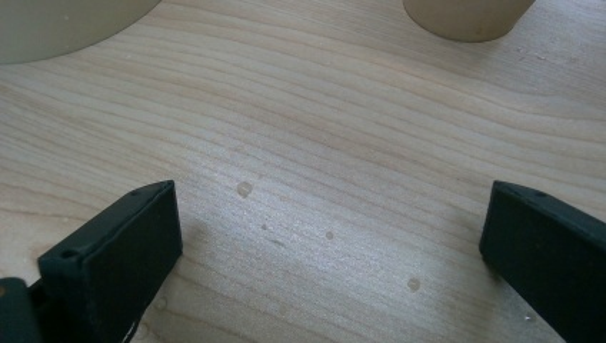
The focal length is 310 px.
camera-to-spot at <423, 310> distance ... 9.1 cm
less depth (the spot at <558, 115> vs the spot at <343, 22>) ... The spot at <558, 115>
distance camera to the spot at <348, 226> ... 10.2 cm
